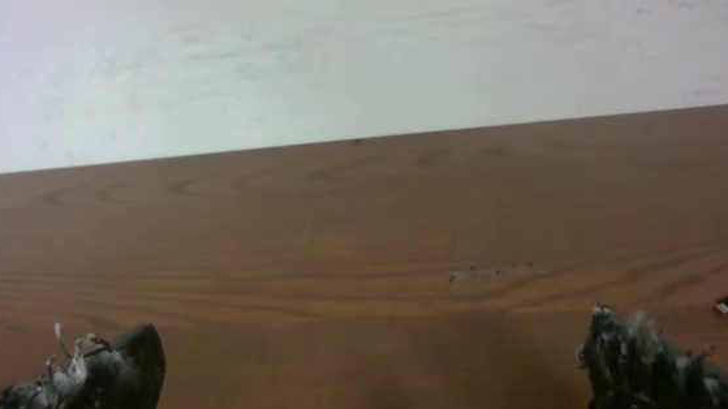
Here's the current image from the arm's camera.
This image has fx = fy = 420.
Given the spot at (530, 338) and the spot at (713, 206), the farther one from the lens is the spot at (713, 206).
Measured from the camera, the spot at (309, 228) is 43.4 cm away.
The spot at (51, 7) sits 55.3 cm from the camera.
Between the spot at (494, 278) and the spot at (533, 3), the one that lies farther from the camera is the spot at (533, 3).
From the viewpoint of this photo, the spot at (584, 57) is 53.9 cm away.
